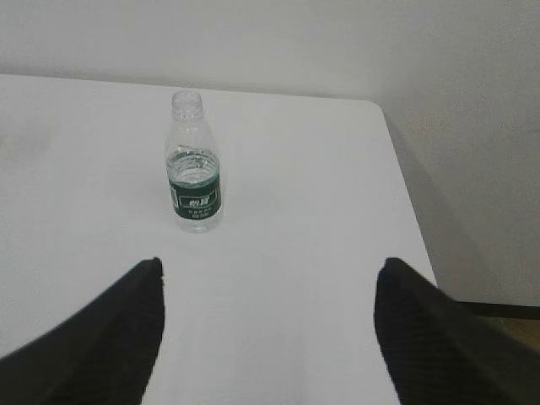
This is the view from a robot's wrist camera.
**Question:** Distance of point [178, 127] from the lens? A rough figure will do.
**Answer:** 43 cm

**Question:** Would you say point [279, 324] is behind point [440, 384], depth-wise, from the camera's view? Reply YES or NO.
**Answer:** YES

**Question:** Let me know the depth of point [359, 90]. A rough figure will do.
**Answer:** 72 cm

